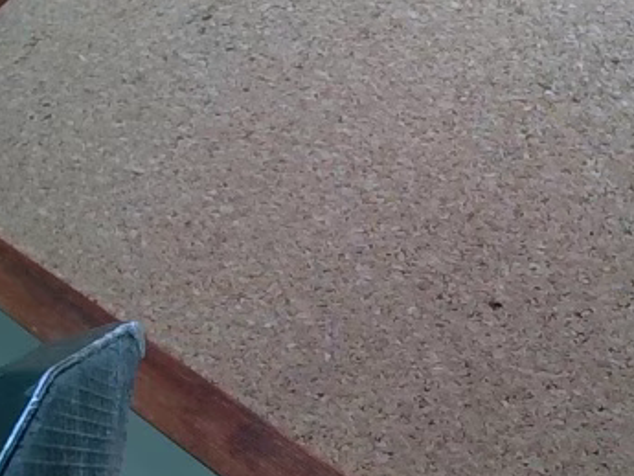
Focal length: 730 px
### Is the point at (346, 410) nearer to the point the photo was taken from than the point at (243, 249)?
yep

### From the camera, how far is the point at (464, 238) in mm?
195 mm or so.

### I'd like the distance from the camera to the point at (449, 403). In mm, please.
Estimated at 171 mm.

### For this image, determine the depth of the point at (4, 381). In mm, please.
Around 75 mm.

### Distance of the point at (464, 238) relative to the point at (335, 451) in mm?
Just about 66 mm.

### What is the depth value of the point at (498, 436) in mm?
Maybe 164 mm.

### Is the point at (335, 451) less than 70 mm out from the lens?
nope

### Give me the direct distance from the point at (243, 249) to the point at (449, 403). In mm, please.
Somewhere around 76 mm.

